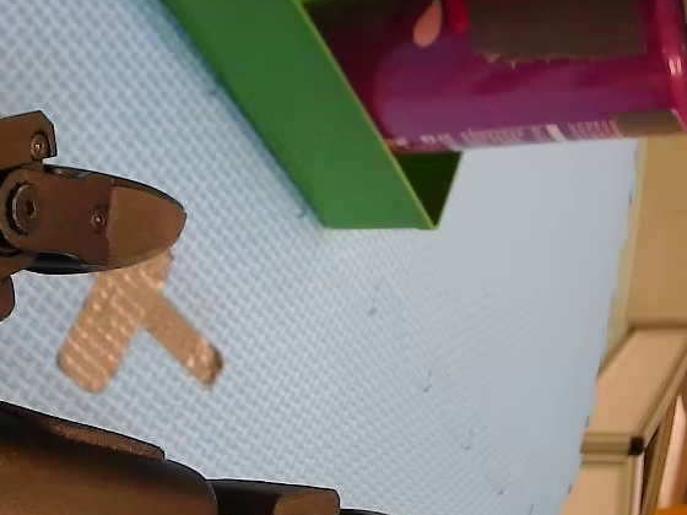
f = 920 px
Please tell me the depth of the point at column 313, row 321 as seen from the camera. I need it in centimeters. 32.8 cm
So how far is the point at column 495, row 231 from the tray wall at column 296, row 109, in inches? 7.9 in
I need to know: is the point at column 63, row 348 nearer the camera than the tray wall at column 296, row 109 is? yes
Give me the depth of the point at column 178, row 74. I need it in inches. 10.7 in
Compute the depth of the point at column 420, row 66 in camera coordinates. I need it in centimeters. 26.5 cm
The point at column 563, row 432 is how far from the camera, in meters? 0.552 m
